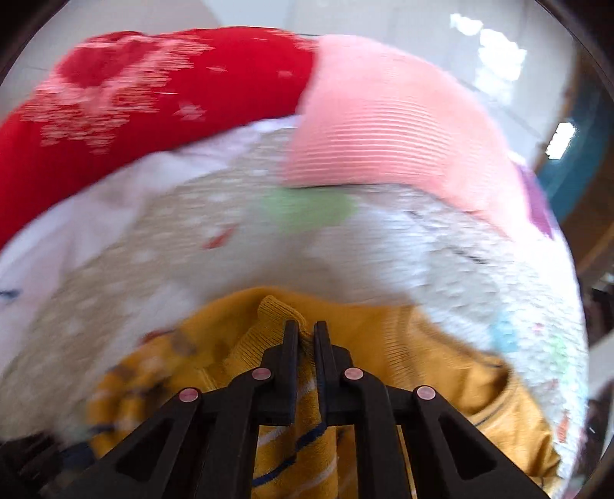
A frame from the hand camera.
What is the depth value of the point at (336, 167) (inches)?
The camera is 8.7 in from the point at (336, 167).

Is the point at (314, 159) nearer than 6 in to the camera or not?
No

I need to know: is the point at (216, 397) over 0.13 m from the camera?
No

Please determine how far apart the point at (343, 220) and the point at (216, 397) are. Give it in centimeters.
They're about 18.2 cm apart.

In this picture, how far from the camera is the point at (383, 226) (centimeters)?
Roughly 21.4 cm from the viewpoint.

